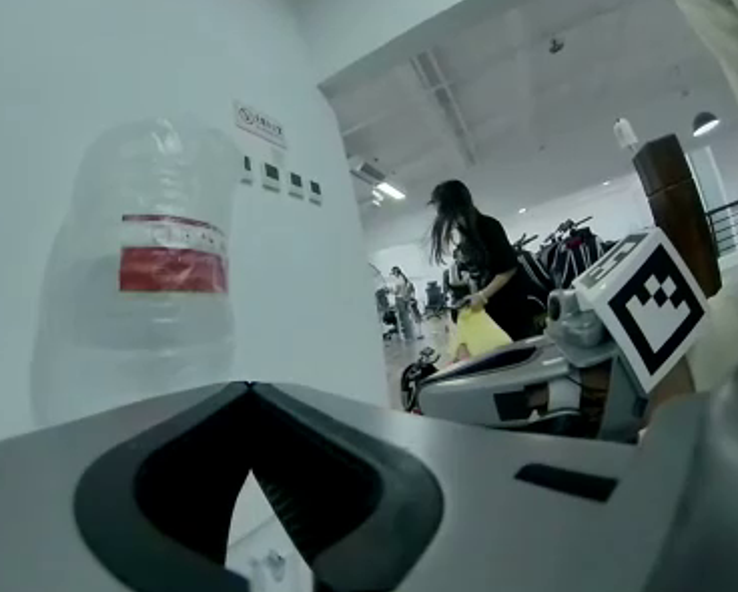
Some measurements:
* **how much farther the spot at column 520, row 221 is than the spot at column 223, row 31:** 4.90 m
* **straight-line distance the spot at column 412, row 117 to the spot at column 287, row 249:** 4.14 m
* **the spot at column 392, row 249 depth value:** 6.65 m
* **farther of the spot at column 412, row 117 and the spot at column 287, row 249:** the spot at column 412, row 117
